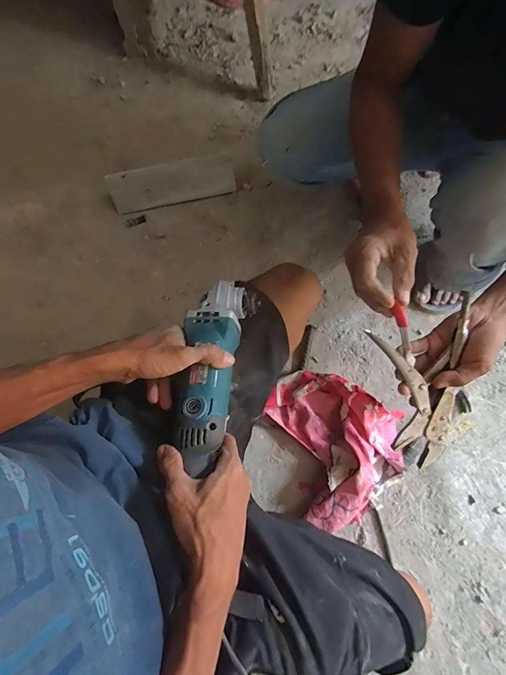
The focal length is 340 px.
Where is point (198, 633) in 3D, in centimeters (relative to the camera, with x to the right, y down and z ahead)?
(-4.5, 24.6, 28.5)

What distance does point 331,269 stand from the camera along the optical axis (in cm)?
84.1

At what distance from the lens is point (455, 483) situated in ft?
2.163

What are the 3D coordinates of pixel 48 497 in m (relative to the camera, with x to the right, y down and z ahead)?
(-0.152, 0.119, 0.255)

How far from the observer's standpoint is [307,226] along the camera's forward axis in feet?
2.932

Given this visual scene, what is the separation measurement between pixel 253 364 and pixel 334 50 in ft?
3.966

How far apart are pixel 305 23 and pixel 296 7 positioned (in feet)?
0.359

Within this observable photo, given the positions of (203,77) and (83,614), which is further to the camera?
(203,77)

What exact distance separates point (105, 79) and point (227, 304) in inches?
45.02

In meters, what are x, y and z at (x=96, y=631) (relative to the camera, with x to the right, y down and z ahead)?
(-0.107, 0.201, 0.234)

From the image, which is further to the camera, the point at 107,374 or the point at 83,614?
the point at 107,374

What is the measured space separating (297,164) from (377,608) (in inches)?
29.28

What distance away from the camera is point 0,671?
167mm

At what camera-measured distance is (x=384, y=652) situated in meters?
0.452

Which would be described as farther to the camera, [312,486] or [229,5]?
[229,5]

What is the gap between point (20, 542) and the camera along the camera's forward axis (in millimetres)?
206

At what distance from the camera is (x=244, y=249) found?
86.4 cm

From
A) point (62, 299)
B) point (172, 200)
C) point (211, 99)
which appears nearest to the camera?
point (62, 299)

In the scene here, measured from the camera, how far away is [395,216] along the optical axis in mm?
408

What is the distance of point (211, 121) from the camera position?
1.022 m

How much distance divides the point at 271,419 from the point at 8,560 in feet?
1.811

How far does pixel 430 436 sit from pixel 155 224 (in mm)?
792

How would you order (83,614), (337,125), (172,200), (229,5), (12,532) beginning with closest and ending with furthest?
(12,532), (83,614), (337,125), (172,200), (229,5)
